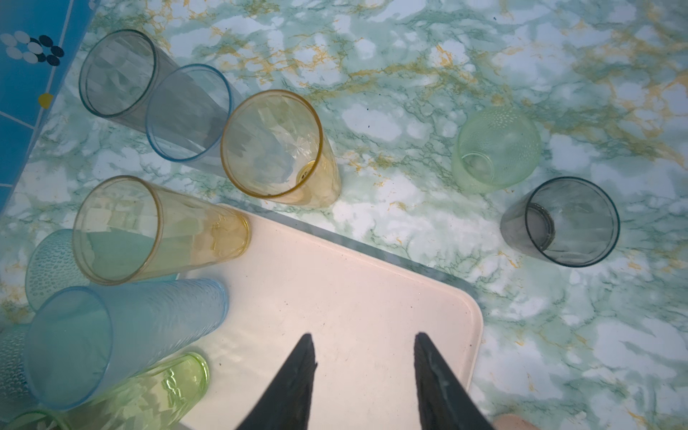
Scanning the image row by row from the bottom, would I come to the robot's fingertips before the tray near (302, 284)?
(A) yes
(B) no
(A)
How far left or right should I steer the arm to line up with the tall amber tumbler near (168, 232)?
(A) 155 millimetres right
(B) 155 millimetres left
(B)
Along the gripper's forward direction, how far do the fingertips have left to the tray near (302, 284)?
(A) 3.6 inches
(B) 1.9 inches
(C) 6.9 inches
(C)
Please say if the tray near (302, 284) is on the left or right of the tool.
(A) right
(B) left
(B)
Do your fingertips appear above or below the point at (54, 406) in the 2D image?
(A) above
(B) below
(A)
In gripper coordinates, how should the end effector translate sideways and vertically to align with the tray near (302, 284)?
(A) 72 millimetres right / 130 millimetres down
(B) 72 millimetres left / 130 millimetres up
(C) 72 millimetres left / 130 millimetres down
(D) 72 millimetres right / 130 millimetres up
(C)
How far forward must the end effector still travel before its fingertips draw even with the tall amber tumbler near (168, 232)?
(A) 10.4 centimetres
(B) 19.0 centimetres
(A)
